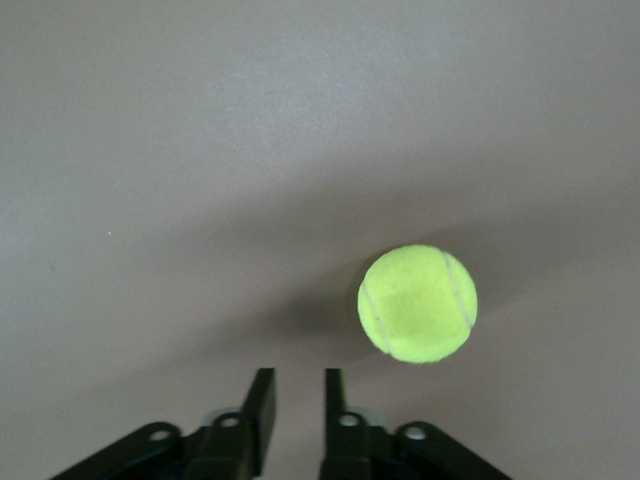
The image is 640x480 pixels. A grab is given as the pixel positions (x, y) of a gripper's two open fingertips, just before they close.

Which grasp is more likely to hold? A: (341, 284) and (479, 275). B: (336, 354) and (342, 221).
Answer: A

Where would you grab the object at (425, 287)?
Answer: [[348, 330], [475, 256]]

